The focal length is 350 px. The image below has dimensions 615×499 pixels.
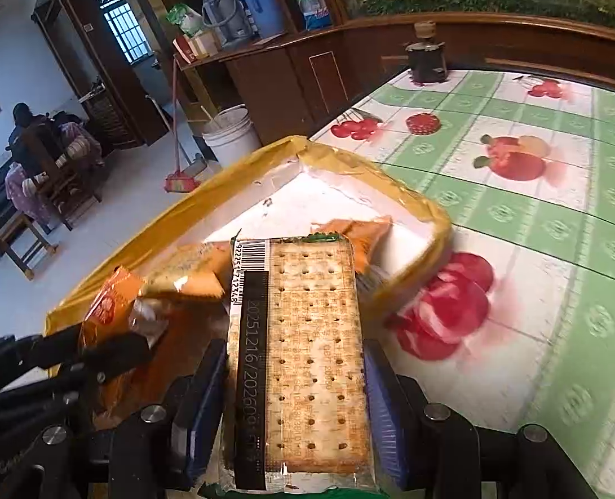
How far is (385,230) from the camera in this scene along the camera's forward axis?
0.251m

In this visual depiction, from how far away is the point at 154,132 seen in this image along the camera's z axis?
3.294 m

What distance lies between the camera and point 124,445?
60 mm

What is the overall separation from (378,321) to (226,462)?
0.432ft

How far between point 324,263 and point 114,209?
275.4cm

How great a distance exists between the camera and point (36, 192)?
222.3cm

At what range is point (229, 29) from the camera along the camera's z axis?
4.430ft

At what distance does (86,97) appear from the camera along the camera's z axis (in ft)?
11.174

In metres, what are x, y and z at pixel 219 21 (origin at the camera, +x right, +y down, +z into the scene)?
(-0.389, -1.051, 1.305)

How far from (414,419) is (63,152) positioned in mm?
3263

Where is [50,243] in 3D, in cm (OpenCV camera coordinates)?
(-230.4, -6.9, 250.2)

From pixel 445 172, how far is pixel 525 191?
78 millimetres

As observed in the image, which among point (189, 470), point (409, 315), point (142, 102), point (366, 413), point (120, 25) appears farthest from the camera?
point (120, 25)

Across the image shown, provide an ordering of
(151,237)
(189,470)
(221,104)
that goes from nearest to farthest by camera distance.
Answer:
1. (189,470)
2. (151,237)
3. (221,104)

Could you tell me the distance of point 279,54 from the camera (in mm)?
1260

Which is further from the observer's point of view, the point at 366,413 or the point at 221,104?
the point at 221,104

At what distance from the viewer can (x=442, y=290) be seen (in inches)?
8.46

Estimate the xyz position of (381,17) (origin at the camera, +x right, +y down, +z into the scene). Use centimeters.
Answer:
(28.5, -86.4, 106.2)

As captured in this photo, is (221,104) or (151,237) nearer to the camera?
(151,237)

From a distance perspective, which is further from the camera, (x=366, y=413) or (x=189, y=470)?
(x=366, y=413)

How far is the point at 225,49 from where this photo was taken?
145.9 centimetres

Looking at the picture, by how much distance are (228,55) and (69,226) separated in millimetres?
2147

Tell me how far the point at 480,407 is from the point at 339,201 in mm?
202
